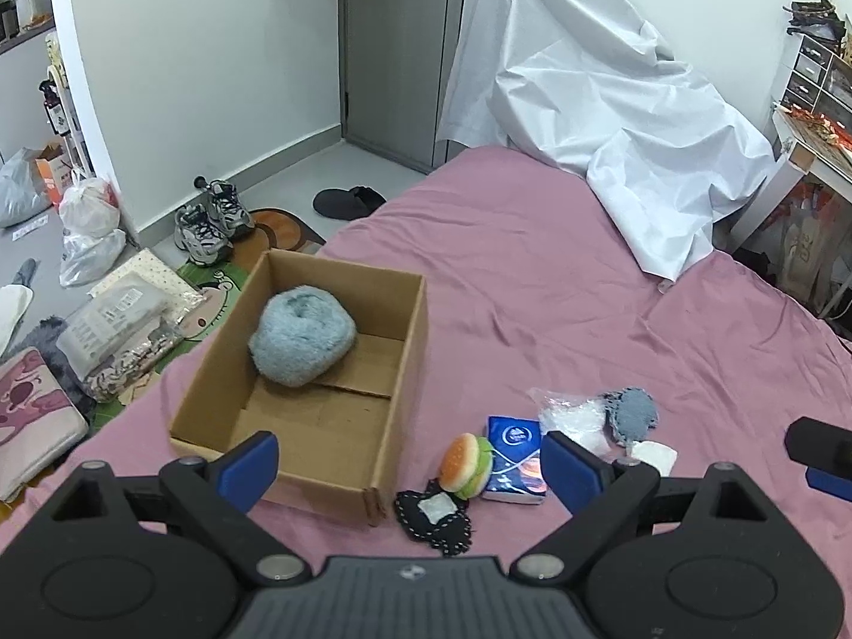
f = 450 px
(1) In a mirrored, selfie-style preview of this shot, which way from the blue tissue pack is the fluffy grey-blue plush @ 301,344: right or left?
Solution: Right
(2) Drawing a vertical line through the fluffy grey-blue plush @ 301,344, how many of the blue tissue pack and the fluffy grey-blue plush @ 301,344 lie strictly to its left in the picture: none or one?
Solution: None
